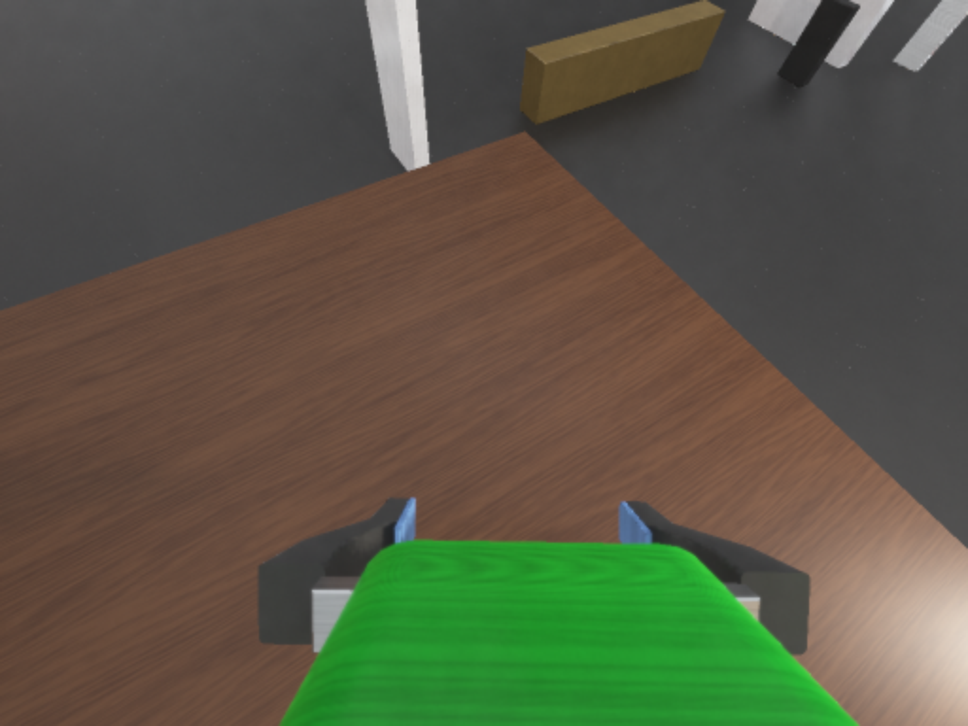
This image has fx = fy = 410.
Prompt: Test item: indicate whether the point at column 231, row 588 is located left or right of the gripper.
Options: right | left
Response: left

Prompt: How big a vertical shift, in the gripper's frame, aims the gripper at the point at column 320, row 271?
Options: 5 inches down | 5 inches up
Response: 5 inches up

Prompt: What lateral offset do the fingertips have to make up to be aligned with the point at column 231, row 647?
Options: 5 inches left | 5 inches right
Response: 5 inches left

